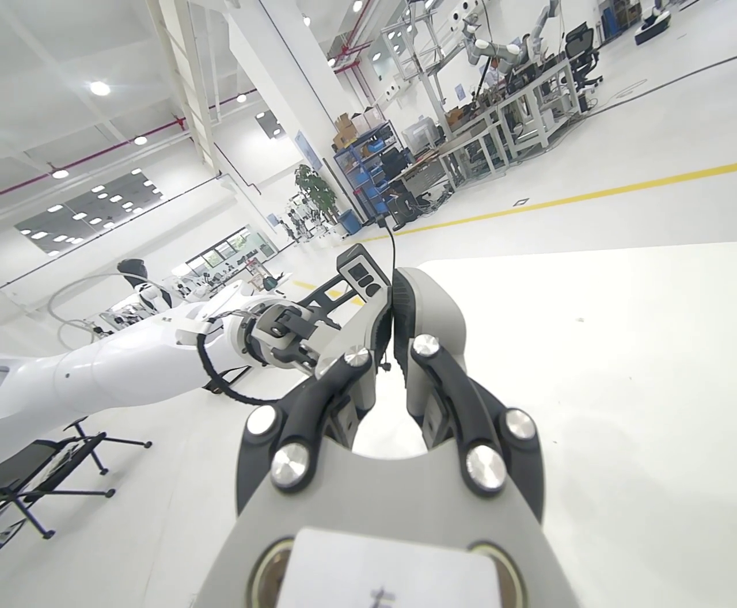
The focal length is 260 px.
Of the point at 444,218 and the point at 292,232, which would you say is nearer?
the point at 444,218

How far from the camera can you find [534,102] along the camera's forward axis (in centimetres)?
319.1

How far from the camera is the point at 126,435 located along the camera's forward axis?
305.8 cm

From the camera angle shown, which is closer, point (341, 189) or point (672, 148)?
point (672, 148)

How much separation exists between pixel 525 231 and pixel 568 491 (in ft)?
7.038

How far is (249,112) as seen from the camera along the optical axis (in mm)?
6081

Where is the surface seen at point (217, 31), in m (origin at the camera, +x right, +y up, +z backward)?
(-3.006, 4.404, -4.460)

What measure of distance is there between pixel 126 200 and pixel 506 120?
7.663 m

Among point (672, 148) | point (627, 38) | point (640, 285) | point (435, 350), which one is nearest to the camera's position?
point (435, 350)

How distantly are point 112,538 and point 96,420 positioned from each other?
305.4 cm

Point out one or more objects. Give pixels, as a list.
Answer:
- thin black zip tie (394, 253)

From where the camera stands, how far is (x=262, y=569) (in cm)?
4.6

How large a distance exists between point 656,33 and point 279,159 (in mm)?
7507

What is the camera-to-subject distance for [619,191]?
72.08 inches

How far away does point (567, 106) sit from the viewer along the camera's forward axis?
11.751 ft

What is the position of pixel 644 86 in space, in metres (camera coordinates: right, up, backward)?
(3.086, 2.402, -3.107)

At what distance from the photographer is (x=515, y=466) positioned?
6.2 cm

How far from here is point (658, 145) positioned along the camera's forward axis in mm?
2009
